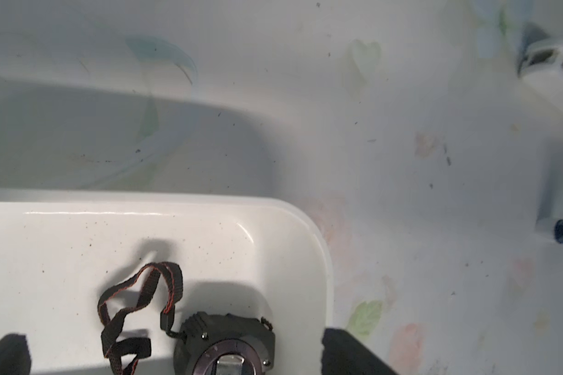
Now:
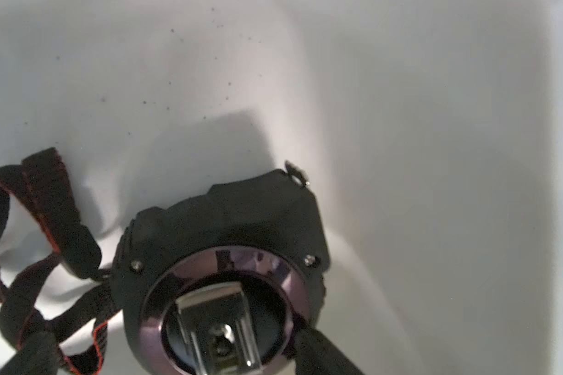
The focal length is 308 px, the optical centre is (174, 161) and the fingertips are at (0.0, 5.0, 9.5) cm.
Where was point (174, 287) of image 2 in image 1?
[218, 352]
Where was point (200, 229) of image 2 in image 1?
[232, 329]
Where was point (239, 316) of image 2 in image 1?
out of view
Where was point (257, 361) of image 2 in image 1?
out of view
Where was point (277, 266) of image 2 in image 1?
[255, 358]
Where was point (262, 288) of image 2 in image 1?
[248, 365]
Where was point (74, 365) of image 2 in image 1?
[123, 374]
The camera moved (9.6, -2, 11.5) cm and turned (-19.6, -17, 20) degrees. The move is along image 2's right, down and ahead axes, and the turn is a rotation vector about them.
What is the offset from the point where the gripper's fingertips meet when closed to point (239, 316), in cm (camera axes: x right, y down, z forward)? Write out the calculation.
In image 1: out of view, so can't triangulate
Depth ≈ 8.4 cm
Right of the camera ≈ 1.8 cm
Down from the camera ≈ 3.9 cm
From the fingertips = (right, down, depth) - fingertips = (1.8, 3.9, 8.4) - (0.0, 5.0, 9.5) = (1.8, -1.1, -1.1) cm
Is that point where the fingertips would close? maybe
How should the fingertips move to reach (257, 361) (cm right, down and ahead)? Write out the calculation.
In image 1: out of view, so can't triangulate
Depth ≈ 8.5 cm
Right of the camera ≈ 2.3 cm
Down from the camera ≈ 5.2 cm
From the fingertips = (right, down, depth) - fingertips = (2.3, 5.2, 8.5) - (0.0, 5.0, 9.5) = (2.3, 0.2, -1.0) cm
Is that point where the fingertips would close? maybe
